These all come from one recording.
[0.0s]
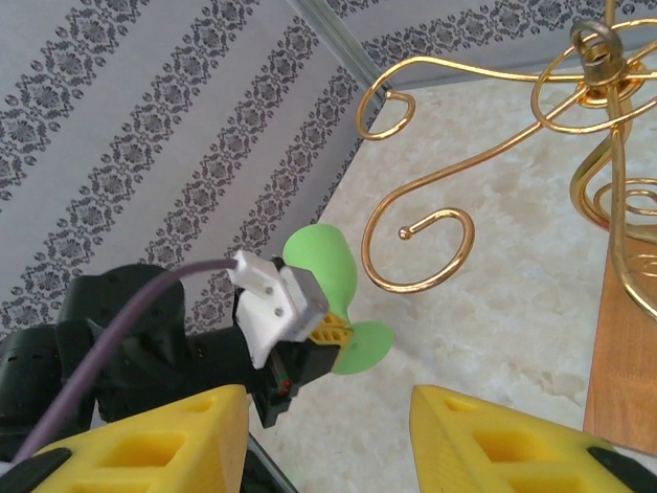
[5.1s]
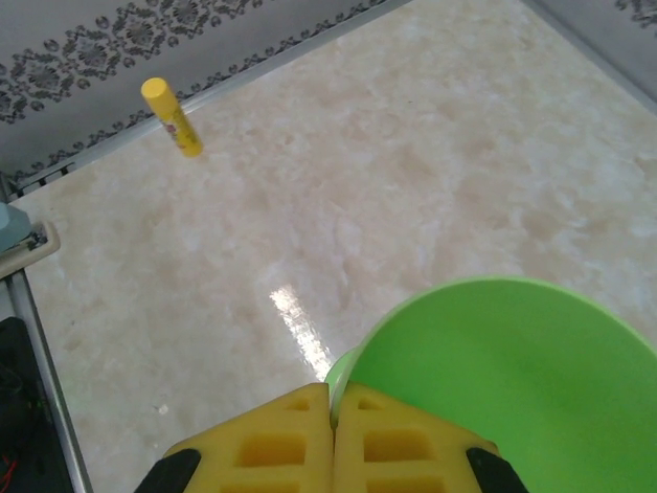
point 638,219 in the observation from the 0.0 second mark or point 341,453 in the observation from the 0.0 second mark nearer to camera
point 638,219 in the observation from the 0.0 second mark

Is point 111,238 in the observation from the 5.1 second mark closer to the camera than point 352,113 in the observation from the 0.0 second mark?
yes

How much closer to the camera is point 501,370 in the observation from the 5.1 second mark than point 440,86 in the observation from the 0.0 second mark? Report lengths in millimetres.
641 millimetres

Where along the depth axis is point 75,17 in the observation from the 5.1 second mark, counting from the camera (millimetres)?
434 millimetres

